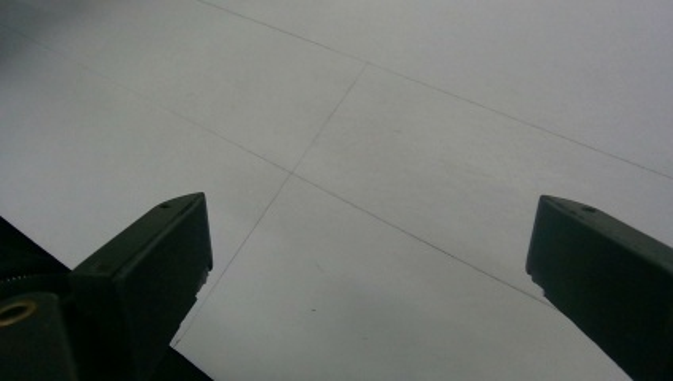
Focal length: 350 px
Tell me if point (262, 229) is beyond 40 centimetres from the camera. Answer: No
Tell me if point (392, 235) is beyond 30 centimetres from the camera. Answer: No
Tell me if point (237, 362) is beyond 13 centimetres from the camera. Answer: Yes
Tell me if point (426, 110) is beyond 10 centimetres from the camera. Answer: Yes
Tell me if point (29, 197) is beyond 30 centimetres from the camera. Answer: No
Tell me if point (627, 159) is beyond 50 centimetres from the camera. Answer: No
